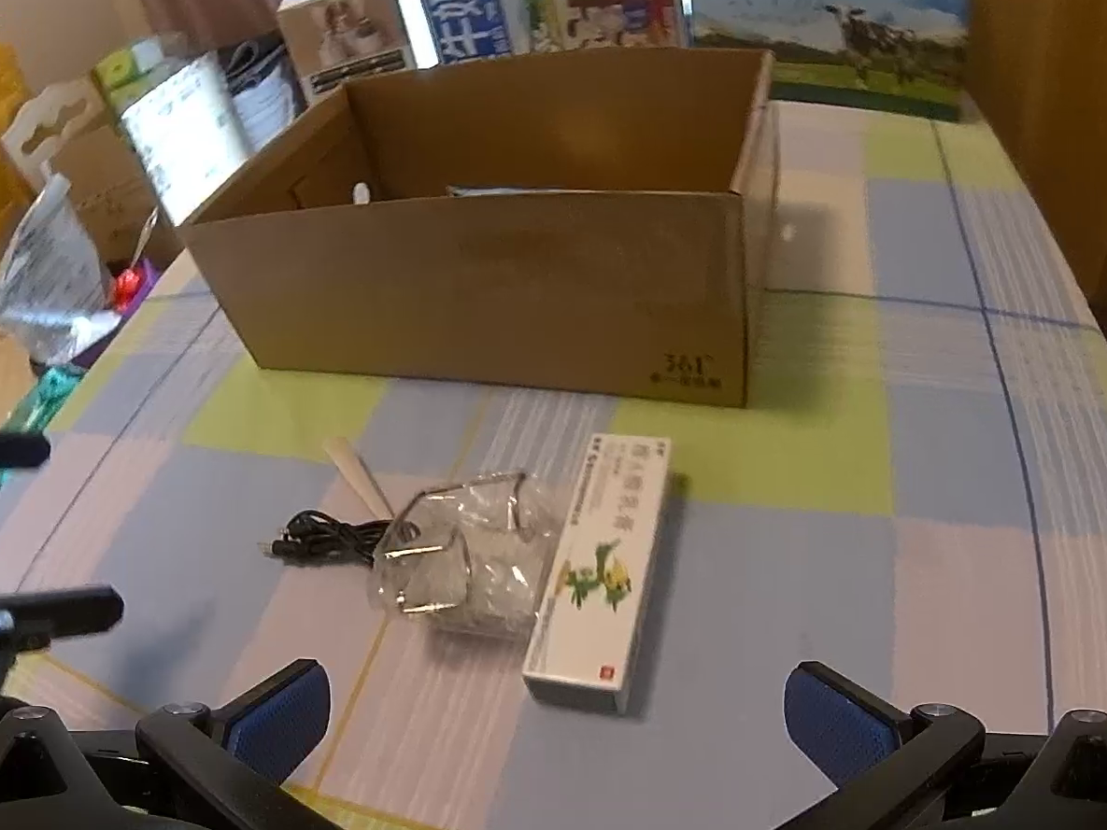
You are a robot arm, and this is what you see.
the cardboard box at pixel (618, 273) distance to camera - 30 centimetres
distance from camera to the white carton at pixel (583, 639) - 26 centimetres
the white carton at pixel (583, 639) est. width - 4 centimetres
